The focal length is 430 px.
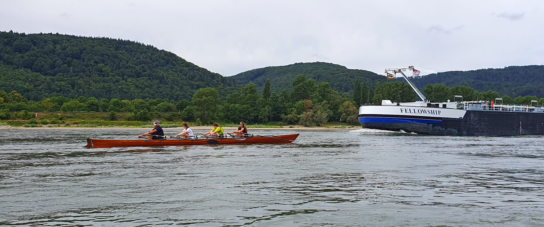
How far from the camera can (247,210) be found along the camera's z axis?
9641mm

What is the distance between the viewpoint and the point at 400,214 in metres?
9.27

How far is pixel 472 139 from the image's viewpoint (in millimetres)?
41562

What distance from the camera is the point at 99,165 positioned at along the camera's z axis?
1783 centimetres

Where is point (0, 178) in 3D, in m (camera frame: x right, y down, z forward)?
(-9.01, 2.15, 14.10)

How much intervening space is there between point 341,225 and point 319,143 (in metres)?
27.4

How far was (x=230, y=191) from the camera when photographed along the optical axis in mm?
11883

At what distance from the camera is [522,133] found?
53469 millimetres

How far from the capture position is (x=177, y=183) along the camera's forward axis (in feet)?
43.4

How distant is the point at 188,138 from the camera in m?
28.4

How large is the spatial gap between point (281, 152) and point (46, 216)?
54.7ft

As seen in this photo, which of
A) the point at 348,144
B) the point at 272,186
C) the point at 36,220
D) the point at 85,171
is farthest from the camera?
the point at 348,144

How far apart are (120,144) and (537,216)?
21511mm

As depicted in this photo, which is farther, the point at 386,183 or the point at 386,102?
the point at 386,102

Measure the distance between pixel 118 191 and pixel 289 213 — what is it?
524 cm

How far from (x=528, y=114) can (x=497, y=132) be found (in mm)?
6505

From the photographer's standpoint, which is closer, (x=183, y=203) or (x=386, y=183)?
(x=183, y=203)

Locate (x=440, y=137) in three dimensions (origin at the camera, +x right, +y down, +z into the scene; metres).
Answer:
(17.51, 2.51, 44.31)

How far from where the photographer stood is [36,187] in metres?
12.3

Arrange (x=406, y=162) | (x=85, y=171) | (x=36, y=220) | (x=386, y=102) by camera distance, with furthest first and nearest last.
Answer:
(x=386, y=102)
(x=406, y=162)
(x=85, y=171)
(x=36, y=220)

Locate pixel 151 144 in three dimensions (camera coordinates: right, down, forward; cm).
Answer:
(-744, 193, 2620)

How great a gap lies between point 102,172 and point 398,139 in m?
29.2

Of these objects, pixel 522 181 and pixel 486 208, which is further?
pixel 522 181
